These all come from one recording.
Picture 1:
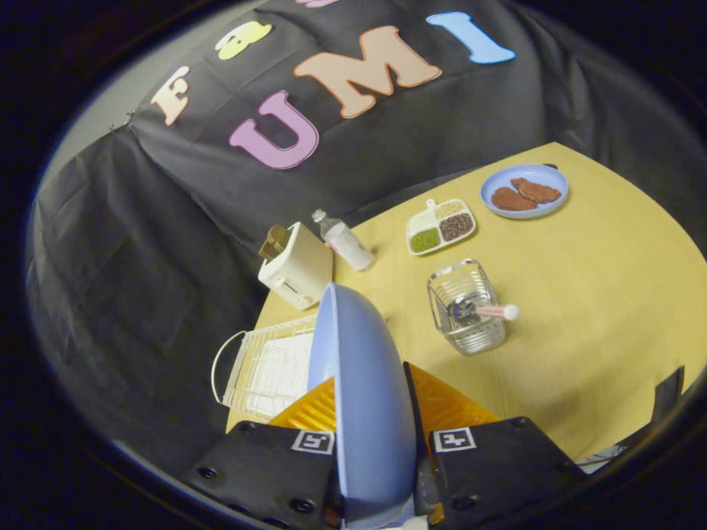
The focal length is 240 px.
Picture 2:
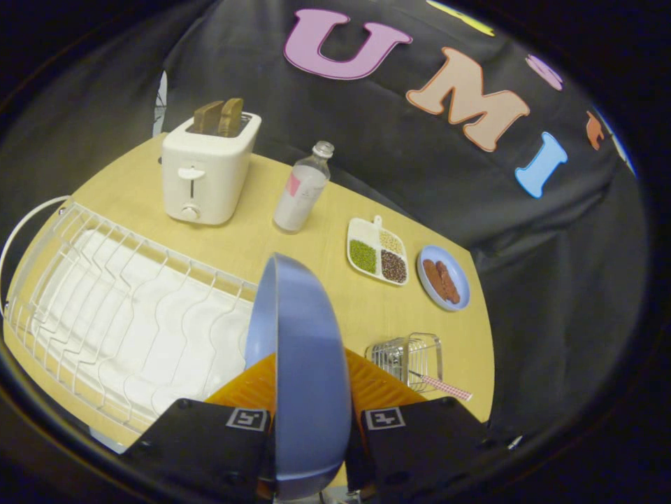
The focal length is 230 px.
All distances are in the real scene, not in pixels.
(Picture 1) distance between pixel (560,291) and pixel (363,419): 0.344 metres.
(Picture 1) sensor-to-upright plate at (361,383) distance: 0.079 metres.
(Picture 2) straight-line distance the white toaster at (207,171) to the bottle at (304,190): 0.153 metres.
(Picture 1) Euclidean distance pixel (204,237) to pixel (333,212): 0.574 metres.
